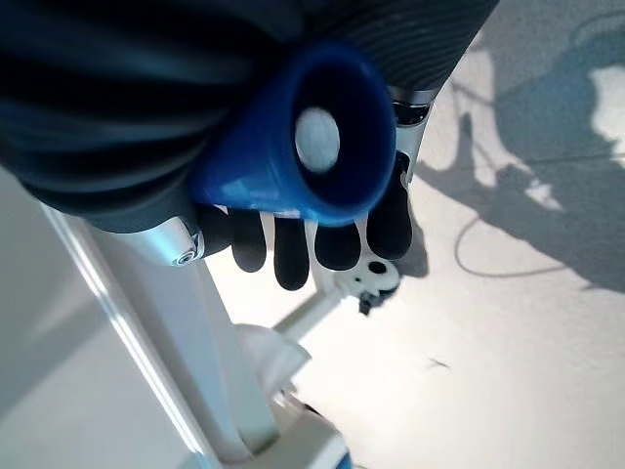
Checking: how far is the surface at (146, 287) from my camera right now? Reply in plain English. The surface at (146, 287) sits 0.190 m from the camera.
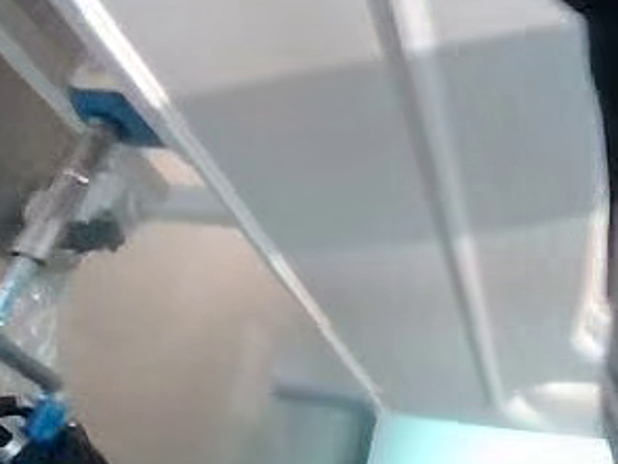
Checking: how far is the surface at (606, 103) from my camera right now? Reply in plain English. The surface at (606, 103) sits 0.064 m from the camera.
